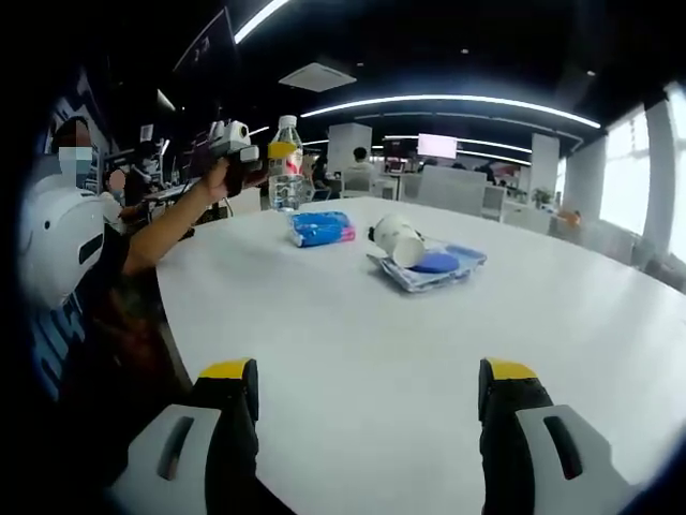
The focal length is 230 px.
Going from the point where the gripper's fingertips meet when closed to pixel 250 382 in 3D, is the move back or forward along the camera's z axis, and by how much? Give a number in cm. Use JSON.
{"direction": "back", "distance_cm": 4.5}

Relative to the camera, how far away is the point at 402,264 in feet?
1.143

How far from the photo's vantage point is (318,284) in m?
0.323

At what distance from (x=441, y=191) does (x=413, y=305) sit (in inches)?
53.19

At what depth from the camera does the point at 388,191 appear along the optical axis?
12.573 feet

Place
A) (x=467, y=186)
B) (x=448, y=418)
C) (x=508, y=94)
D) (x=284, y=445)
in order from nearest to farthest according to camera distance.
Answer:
(x=284, y=445) → (x=448, y=418) → (x=467, y=186) → (x=508, y=94)

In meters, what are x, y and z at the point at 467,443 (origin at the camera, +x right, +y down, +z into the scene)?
(0.075, 0.131, 0.111)

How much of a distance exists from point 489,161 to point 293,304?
19.994 ft

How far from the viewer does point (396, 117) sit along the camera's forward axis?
194.73 inches

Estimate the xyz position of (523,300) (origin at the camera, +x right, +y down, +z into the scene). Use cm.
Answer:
(25.3, 6.2, 29.2)

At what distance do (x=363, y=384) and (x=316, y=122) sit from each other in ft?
20.376

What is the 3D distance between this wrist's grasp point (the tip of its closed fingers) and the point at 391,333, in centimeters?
11.0

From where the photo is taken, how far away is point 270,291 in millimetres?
297

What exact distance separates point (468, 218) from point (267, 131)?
19.020ft

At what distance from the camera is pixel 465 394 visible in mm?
155

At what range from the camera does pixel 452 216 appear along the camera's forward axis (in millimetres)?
923

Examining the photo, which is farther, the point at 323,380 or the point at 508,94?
the point at 508,94

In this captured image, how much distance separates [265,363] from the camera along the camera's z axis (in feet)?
0.590

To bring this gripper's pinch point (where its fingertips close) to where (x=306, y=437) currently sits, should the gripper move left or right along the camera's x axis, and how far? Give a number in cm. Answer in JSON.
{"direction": "left", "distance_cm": 5.1}

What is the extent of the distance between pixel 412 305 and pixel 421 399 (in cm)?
14.2

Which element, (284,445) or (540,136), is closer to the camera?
(284,445)

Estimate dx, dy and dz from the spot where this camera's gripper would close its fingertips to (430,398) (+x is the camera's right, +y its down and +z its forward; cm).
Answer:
(4.3, 5.5, 2.7)

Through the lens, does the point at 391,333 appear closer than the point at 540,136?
Yes

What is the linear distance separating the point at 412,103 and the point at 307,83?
8.124ft

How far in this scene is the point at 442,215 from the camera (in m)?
0.911

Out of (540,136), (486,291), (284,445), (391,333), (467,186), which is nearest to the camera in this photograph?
(284,445)

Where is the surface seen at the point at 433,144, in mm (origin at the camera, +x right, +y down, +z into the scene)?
(1148, -1927, 3257)
